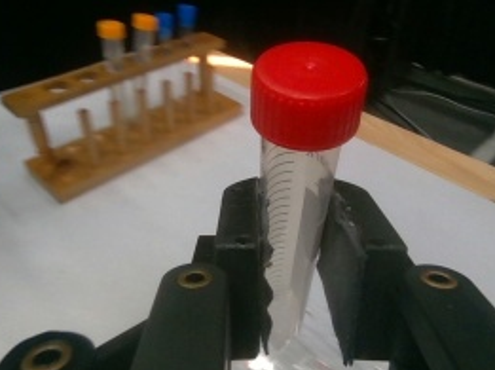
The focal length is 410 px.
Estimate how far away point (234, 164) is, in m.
0.431
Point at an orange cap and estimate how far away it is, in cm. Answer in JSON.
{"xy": [110, 29], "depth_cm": 37.5}
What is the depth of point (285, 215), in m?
0.077
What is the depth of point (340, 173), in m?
0.429
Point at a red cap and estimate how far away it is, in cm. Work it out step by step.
Pixel: (310, 74)
Endpoints: (253, 92), (363, 100)
Span in the image = √((363 - 253)² + (100 - 92)²) = 110 px
Real span ≈ 1.6 cm
Distance = focal length × real span / span in the image = 410 × 1.6 / 110 = 6.0 cm
